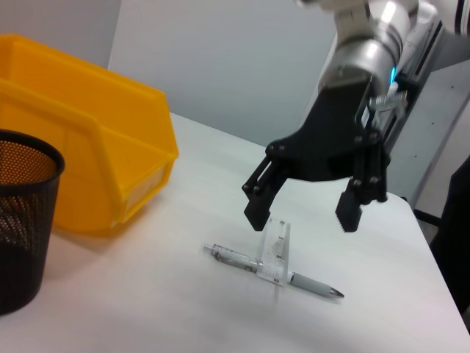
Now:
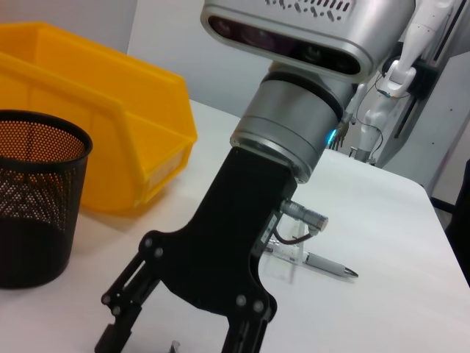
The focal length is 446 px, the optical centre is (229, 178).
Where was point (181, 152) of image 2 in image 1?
[161, 169]
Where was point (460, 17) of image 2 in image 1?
[441, 32]
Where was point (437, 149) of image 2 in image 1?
[420, 162]
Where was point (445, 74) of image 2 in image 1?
[426, 88]
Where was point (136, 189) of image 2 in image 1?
[114, 209]
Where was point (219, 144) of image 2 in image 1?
[203, 160]
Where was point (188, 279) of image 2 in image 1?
moved
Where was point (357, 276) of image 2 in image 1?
[343, 296]
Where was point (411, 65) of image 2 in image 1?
[393, 80]
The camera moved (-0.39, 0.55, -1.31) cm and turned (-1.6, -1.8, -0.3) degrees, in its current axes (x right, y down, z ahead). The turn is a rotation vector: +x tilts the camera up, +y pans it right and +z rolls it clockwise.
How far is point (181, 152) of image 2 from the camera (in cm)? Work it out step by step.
In image 1: (161, 169)
Lens distortion: small
With the camera's turn undone = (161, 169) rotated by (1.6, 1.8, 0.3) degrees = (175, 156)
Shift in x = 175 − 181 = -6 px, too small to triangulate
Estimated depth ≈ 48.2 cm
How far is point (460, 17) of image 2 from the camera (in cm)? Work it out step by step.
In image 1: (441, 32)
Lens distortion: small
With the camera's turn undone = (441, 32) rotated by (1.6, 1.8, 0.3) degrees = (461, 17)
Shift in x = 461 − 460 = 1 px, too small to triangulate
Estimated depth ≈ 179.5 cm
